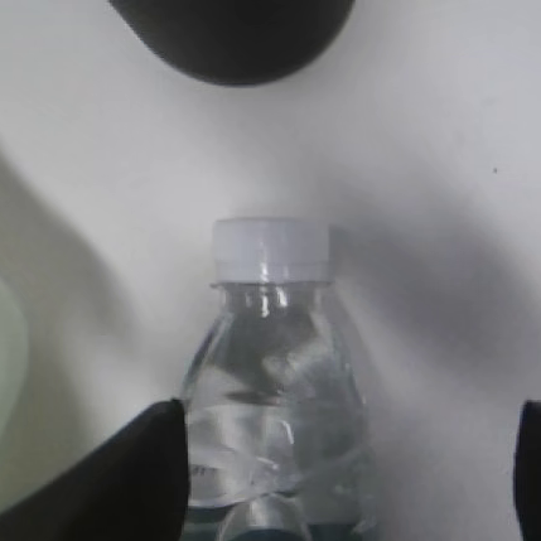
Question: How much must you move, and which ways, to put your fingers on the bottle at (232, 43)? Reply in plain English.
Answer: Relative to the gripper's fingertips, the bottle at (232, 43) is positioned 3.0 centimetres left, 7.5 centimetres up and 7.3 centimetres forward.

